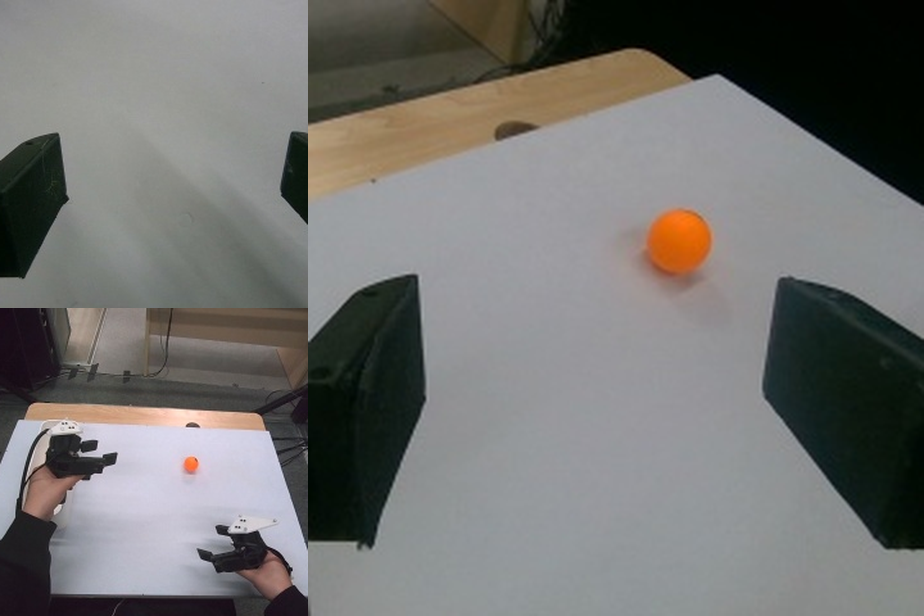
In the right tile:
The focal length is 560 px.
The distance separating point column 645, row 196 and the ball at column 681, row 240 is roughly 85 millimeters.
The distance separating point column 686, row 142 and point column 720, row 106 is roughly 84 millimeters.
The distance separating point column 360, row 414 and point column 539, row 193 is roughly 337 millimeters.
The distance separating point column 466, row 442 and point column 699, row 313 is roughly 170 millimeters.
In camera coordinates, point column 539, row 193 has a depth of 391 millimeters.
